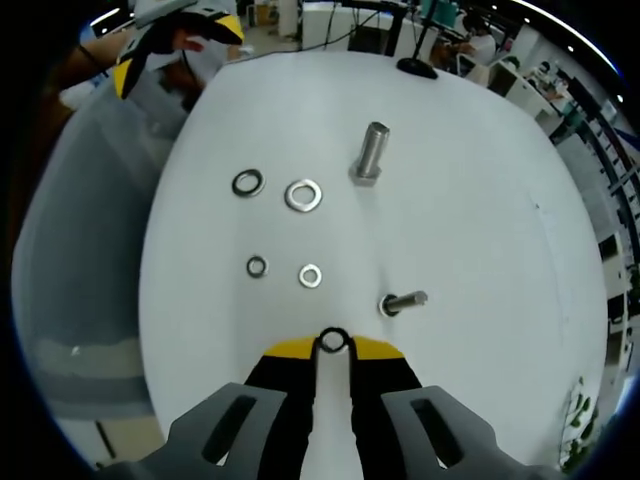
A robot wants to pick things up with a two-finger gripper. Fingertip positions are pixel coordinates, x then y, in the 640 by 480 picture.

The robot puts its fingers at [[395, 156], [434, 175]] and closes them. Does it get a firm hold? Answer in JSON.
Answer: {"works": false, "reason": "misses"}

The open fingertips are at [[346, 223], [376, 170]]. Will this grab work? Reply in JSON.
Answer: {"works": false, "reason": "misses"}

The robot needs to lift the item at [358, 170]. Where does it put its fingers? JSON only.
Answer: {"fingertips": [[354, 145], [388, 161]]}

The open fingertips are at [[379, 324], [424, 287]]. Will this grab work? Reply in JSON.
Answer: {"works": true}

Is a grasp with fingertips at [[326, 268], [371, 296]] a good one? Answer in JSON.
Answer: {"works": false, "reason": "misses"}

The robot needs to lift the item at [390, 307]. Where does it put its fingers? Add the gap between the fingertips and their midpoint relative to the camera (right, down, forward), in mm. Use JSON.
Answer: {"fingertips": [[379, 291], [421, 314]], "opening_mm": 37, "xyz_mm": [52, 42, 139]}

